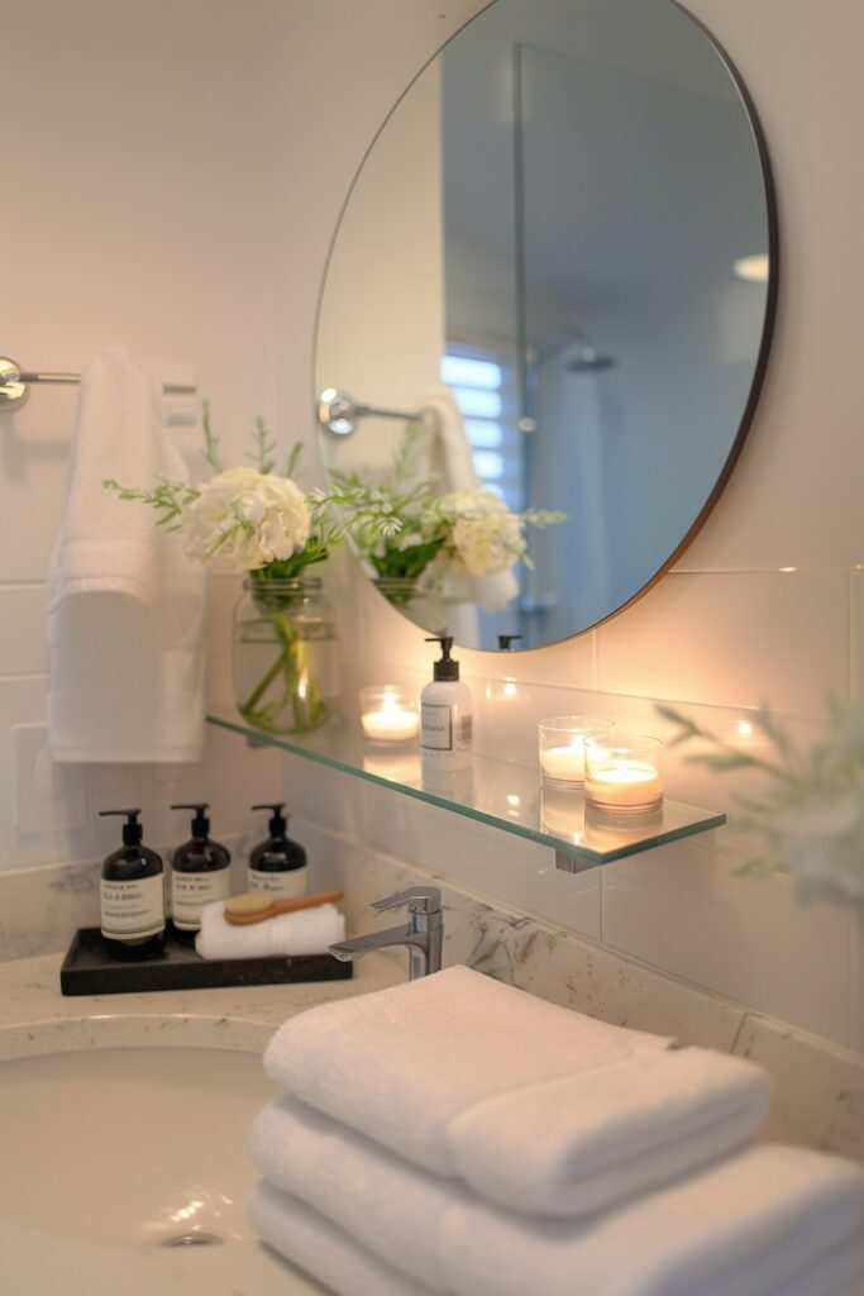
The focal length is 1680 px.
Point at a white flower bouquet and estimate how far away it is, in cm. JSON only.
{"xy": [271, 568], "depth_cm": 158.9}
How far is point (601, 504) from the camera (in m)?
1.34
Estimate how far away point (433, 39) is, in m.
1.51
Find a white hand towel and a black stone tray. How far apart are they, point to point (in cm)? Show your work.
White hand towel: at (122, 589), depth ≈ 152.7 cm
Black stone tray: at (184, 967), depth ≈ 152.8 cm
Gap in the image plane ≈ 34.8 cm
Depth gap = 152.8 − 152.7 = 0.1 cm
Straight-line distance = √(gap in the image plane² + depth gap²) = √(34.8² + 0.1²) = 34.8 cm
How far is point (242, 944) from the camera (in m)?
1.52
